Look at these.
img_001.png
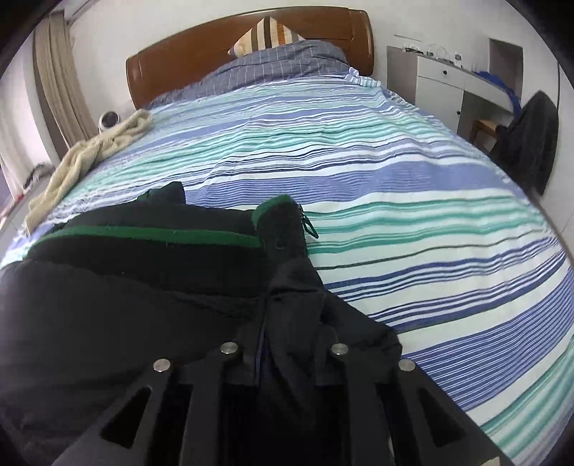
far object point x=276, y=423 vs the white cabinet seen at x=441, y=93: The white cabinet seen at x=441, y=93.
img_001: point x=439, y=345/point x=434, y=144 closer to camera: Point x=439, y=345.
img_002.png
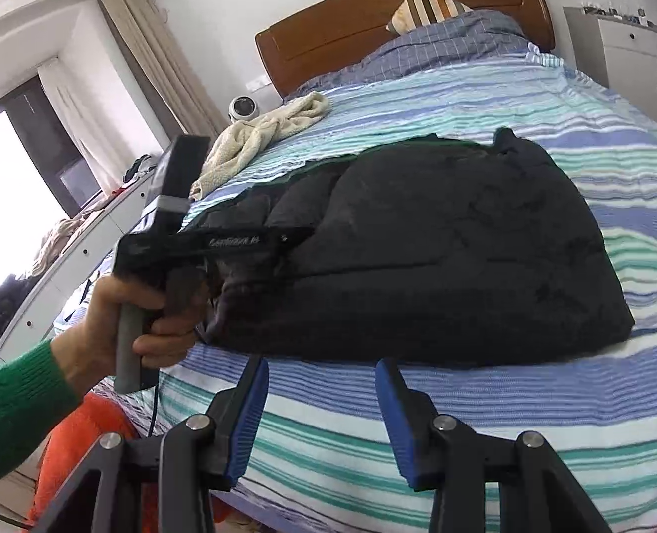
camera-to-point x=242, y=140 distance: 92.0 cm.
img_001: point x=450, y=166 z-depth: 19.8 cm.
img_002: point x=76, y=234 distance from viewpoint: 158.1 cm.
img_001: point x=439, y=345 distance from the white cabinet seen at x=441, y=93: 157.7 cm.
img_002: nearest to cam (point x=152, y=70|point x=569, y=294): Point x=569, y=294.
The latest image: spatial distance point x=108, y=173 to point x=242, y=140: 215.7 cm.
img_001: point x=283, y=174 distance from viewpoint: 24.5 cm.
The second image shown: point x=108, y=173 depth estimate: 217.2 cm.
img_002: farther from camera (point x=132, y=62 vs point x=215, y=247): Point x=132, y=62.
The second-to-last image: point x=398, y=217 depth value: 16.6 cm.
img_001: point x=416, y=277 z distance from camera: 12.9 cm.
